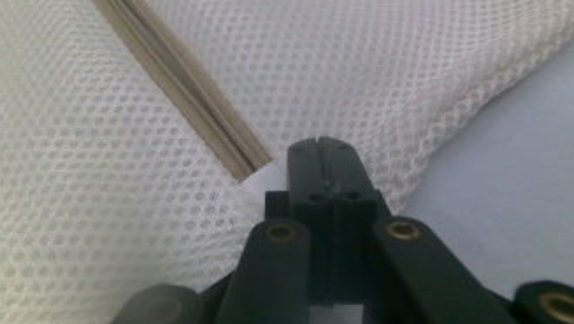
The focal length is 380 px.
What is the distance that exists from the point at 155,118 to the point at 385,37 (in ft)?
0.26

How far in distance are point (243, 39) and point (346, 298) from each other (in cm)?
8.6

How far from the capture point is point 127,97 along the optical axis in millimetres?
105

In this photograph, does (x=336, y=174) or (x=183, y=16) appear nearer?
(x=336, y=174)

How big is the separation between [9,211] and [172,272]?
4.2 centimetres

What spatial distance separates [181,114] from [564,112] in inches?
5.07

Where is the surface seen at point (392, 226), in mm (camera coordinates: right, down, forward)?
(19, 12, 70)

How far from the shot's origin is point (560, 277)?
0.356 ft

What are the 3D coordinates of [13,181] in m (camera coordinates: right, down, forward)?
(-0.068, 0.005, 0.093)

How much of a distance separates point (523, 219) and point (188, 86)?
0.359ft

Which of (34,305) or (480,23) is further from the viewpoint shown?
(480,23)

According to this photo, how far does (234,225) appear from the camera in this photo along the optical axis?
0.09 metres

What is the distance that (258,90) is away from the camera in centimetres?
11.2

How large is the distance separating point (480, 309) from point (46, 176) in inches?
3.77

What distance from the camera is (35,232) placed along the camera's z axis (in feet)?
0.29

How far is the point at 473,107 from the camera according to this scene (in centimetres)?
10.6

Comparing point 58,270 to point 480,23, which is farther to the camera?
point 480,23

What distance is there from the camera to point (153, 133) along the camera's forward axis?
99 millimetres

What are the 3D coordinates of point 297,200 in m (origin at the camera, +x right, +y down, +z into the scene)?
(0.002, 0.008, 0.075)

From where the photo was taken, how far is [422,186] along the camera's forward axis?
104 mm

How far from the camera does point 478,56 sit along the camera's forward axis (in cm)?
11.6
